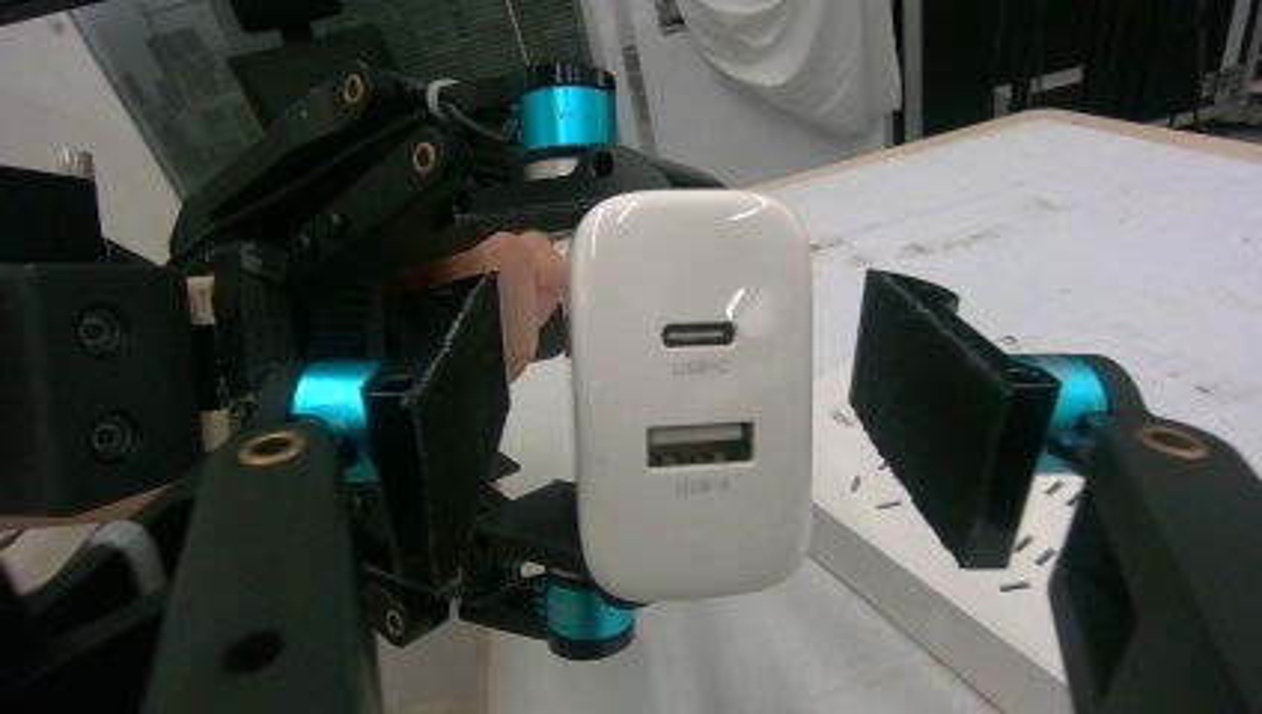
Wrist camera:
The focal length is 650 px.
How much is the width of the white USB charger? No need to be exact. Looks like 3cm.
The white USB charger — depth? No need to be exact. I'd estimate 8cm.
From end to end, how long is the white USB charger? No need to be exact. 5cm end to end.
